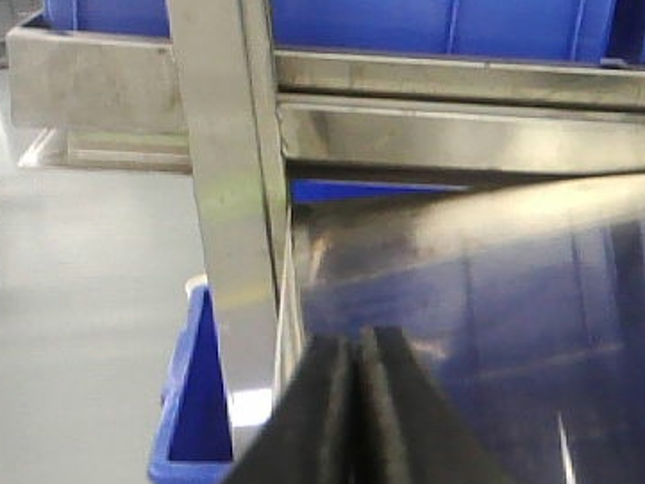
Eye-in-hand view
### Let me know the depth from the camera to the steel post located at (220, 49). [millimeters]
607 mm

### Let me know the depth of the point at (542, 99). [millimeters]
645 mm

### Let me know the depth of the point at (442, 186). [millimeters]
642 mm

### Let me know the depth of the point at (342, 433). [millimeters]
95 mm

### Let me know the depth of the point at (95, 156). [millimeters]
674 mm

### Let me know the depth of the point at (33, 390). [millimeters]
1910 mm

